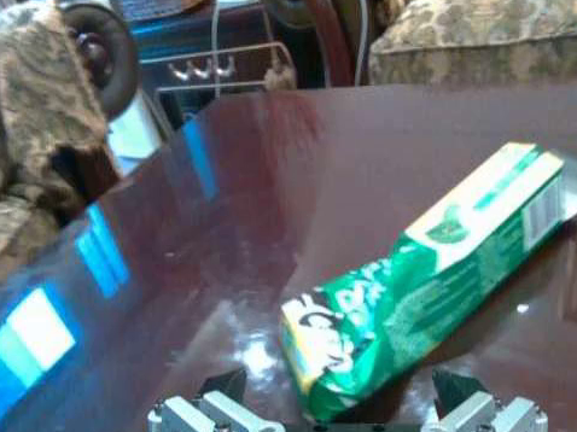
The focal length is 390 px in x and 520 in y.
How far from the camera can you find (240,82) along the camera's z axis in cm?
145.9

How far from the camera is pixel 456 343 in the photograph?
237 millimetres

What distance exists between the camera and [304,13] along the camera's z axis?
3.460ft

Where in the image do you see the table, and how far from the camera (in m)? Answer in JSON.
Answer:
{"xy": [232, 171], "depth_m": 0.503}

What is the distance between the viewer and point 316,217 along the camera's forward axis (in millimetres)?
380

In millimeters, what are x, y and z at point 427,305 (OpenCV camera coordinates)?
(84, 40, 228)

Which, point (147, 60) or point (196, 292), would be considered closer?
point (196, 292)

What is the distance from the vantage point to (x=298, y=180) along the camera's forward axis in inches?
17.35

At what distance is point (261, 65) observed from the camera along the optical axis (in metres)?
1.350

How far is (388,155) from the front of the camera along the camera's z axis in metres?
0.423

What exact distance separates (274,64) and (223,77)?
1.017 feet

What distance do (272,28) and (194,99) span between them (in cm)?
57.8

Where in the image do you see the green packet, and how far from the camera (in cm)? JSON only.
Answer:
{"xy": [430, 281], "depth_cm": 22.4}

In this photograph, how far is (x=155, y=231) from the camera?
1.490 ft

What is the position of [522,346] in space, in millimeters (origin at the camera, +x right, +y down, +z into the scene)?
(139, 58, 220)

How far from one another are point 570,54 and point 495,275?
2.115 ft

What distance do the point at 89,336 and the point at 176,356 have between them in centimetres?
10.4

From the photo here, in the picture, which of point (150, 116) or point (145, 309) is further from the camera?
point (150, 116)

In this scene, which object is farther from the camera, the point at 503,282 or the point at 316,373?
the point at 503,282
